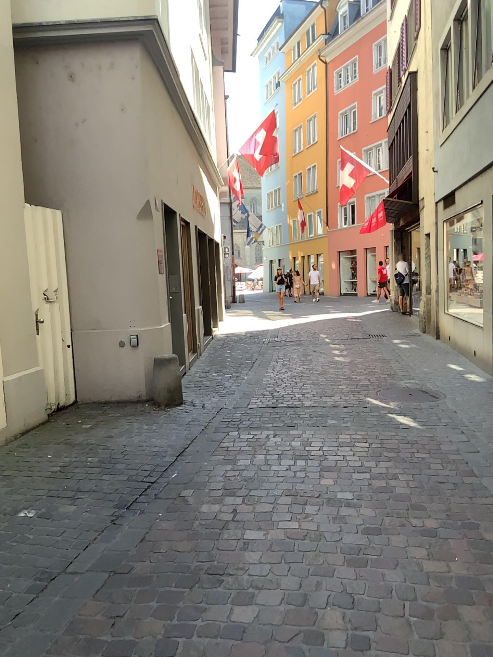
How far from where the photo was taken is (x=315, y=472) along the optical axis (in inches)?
149

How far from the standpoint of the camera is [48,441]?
4703 mm

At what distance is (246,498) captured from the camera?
11.1 ft

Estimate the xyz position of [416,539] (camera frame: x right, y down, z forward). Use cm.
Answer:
(86, 109, 281)

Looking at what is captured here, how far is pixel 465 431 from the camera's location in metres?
4.61

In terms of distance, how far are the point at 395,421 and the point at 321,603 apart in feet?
9.47

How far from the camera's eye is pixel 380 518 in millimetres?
3053

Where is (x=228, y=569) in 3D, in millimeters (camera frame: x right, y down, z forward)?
(-89, 1138, 2566)

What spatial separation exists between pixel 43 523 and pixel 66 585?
2.36 feet

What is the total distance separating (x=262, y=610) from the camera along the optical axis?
7.32 feet

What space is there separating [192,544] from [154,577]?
0.33m

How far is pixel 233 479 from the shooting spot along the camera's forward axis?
3707mm

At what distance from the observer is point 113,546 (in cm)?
287

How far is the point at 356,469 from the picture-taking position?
3.82m

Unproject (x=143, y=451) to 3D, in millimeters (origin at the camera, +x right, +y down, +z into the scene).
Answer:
(-831, 1003, 4395)
